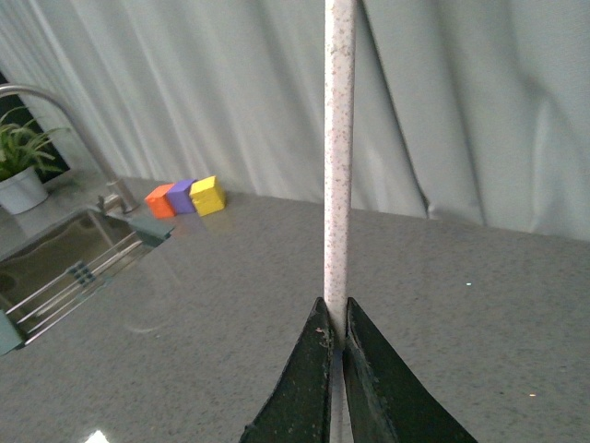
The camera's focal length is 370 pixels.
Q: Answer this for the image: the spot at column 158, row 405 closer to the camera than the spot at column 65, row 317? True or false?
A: true
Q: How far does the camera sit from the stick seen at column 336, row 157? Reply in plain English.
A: The camera is separated from the stick seen at column 336, row 157 by 0.079 metres.
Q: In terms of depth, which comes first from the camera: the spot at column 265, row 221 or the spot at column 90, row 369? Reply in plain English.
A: Out of the spot at column 265, row 221 and the spot at column 90, row 369, closest to the camera is the spot at column 90, row 369.
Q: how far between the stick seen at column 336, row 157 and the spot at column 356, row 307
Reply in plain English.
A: The vector from the stick seen at column 336, row 157 to the spot at column 356, row 307 has a length of 0.038 metres.
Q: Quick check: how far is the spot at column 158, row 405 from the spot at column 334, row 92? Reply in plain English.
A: From the spot at column 158, row 405 to the spot at column 334, row 92 it is 0.472 metres.
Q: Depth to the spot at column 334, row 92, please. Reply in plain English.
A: Seen from the camera, the spot at column 334, row 92 lies at a depth of 0.075 metres.
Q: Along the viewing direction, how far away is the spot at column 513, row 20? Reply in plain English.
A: The spot at column 513, row 20 sits 0.366 metres from the camera.
